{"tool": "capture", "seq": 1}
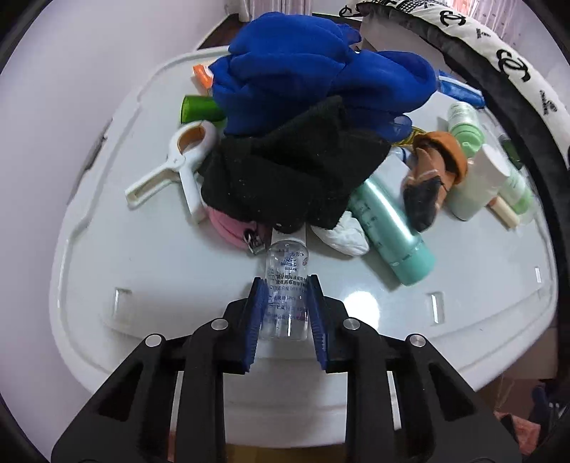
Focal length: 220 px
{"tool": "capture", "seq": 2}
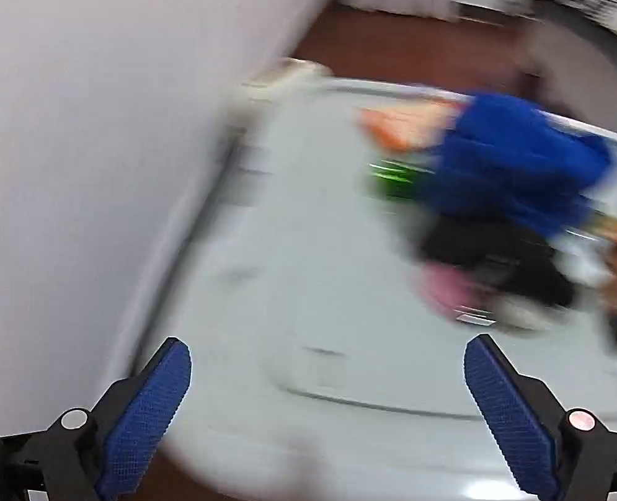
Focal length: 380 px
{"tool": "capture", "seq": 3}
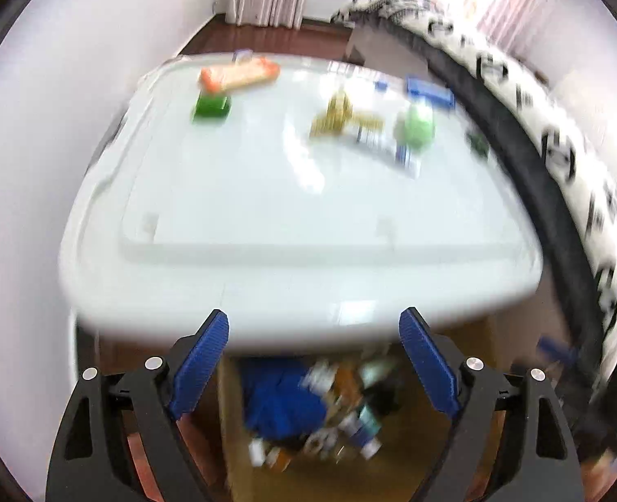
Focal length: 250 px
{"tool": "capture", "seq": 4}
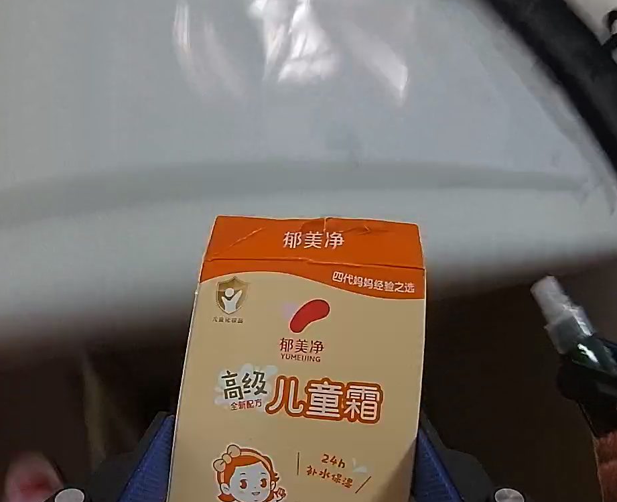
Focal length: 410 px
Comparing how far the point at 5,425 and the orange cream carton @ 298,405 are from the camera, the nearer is the orange cream carton @ 298,405.
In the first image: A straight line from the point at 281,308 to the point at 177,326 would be 7 centimetres long.
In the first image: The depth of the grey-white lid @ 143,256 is 13 centimetres.
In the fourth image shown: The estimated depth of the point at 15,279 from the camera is 16 centimetres.
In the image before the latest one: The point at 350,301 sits 21 centimetres from the camera.
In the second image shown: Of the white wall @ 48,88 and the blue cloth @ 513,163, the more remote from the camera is the white wall.
